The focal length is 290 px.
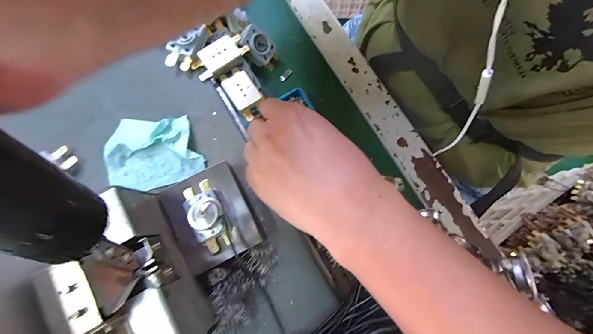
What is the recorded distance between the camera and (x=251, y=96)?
29.7 centimetres

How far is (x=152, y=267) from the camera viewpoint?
7.90 inches

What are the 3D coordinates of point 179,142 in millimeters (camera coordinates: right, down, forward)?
(-113, -24, 281)

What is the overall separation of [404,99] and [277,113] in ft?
0.625

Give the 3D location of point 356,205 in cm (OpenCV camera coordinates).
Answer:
(3.5, 2.3, 17.1)

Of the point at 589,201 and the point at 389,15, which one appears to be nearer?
the point at 389,15

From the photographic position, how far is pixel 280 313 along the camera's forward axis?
261 mm

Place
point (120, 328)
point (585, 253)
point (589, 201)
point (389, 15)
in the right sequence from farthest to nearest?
point (589, 201)
point (585, 253)
point (389, 15)
point (120, 328)

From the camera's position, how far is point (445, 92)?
1.057 ft

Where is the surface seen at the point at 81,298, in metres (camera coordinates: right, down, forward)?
(-0.123, 0.075, 0.166)

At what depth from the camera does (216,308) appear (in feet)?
0.811

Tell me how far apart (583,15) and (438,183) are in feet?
0.593

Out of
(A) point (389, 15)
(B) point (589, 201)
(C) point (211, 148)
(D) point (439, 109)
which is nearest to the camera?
(C) point (211, 148)

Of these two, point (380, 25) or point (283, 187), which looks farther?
point (380, 25)

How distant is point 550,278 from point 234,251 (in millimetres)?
618

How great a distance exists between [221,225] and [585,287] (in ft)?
2.151

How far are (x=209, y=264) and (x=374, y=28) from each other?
1.121 feet

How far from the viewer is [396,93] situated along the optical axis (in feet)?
1.126

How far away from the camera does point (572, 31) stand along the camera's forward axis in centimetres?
17.2

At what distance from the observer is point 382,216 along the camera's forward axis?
0.541 feet

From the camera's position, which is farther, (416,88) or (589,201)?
(589,201)

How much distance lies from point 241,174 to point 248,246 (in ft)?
0.237

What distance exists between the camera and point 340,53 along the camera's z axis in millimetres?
344
